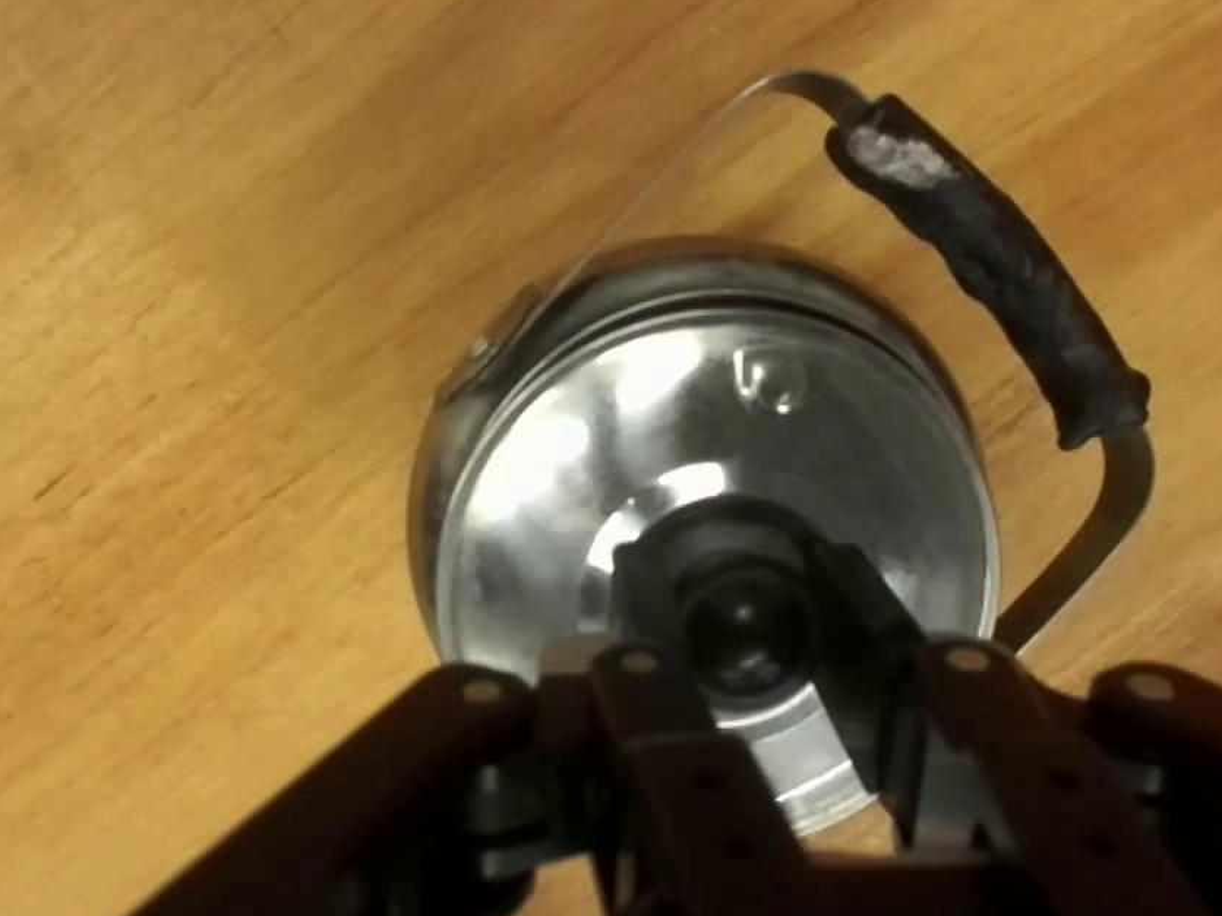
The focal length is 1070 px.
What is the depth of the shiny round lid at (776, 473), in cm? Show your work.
Physical size ≈ 8.8 cm
Edges: (450, 504), (976, 455)
Size in the image = sqrt((976 - 450)^2 + (504 - 455)^2) = 528 px
Depth = focal length * physical size / size in the image = 1070 * 8.8 / 528 = 17.8 cm
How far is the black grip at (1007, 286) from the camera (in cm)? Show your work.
Physical size ≈ 7.4 cm
Edges: (865, 109), (1122, 429)
Size in the image = sqrt((1122 - 865)^2 + (429 - 109)^2) = 410 px
Depth = focal length * physical size / size in the image = 1070 * 7.4 / 410 = 19.3 cm
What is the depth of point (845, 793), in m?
0.190
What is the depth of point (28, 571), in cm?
26.0
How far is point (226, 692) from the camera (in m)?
0.270
